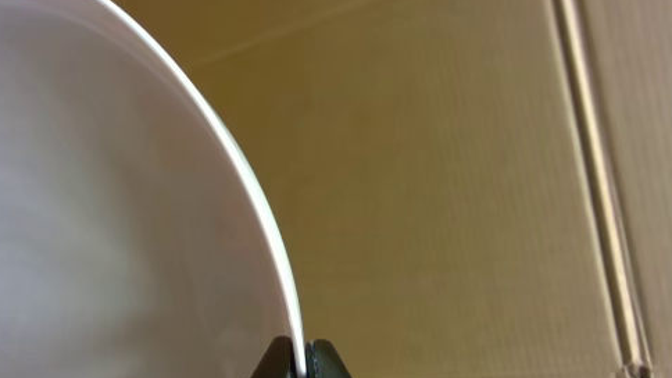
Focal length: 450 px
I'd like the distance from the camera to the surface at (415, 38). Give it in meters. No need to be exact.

Approximately 0.39 m.

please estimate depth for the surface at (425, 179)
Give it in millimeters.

Approximately 406 mm.

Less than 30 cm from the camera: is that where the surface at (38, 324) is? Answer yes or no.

Yes.

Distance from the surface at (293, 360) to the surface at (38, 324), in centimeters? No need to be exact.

Approximately 11 cm.

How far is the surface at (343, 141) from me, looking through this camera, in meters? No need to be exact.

Approximately 0.42 m.

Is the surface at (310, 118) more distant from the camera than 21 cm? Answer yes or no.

Yes.

